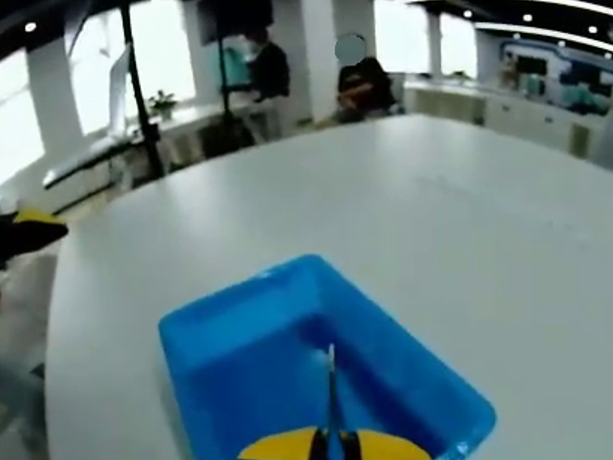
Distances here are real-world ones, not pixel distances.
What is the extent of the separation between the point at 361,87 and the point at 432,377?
7.986 ft

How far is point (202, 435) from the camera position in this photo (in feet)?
0.398

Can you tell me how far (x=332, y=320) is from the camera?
0.224 meters

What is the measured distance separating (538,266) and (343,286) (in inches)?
9.14

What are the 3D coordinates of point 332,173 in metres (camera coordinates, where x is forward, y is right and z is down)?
(0.548, 0.045, -0.099)

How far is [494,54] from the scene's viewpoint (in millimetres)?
4537

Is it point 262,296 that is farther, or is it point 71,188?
point 71,188

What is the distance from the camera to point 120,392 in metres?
0.195

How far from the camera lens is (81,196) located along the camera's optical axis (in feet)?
11.212

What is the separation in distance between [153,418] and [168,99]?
3.262 metres

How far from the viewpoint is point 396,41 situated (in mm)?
4351

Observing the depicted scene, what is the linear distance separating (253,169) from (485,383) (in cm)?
56.3

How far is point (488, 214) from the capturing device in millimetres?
373

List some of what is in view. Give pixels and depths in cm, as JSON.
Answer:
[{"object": "blue container", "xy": [299, 359], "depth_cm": 20.9}]

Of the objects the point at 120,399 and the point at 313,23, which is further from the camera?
the point at 313,23

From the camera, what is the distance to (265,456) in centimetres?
7.3

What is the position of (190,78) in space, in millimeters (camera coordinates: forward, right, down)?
(3614, -1521, -2019)

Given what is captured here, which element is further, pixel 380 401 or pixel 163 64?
pixel 163 64
